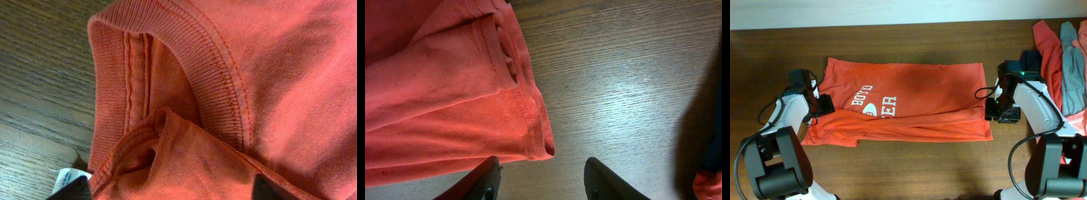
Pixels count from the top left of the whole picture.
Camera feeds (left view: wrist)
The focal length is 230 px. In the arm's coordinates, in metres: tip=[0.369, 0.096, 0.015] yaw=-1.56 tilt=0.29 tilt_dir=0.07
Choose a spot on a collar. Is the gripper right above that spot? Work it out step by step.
Collar: at (209, 70)
Spot straight below the gripper: (172, 178)
Error right in the image ≈ 0.016 m
Error up in the image ≈ 0.047 m
Image right, in the arm's axes = (cos(yaw), sin(yaw)) = (cos(-1.56), sin(-1.56)) = (0.011, -1.000)
Image up, in the arm's axes = (-sin(yaw), cos(yaw)) = (1.000, 0.011)
Move = error right × image right + error up × image up = 0.016 × (0.011, -1.000) + 0.047 × (1.000, 0.011) = (0.047, -0.015) m
New position = tip + move = (0.369, 0.096) + (0.047, -0.015) = (0.416, 0.081) m
Distance to move = √(0.047² + (-0.015)²) = 0.049 m
Lined up (within 0.02 m)? 0.049 ≥ 0.02, so no
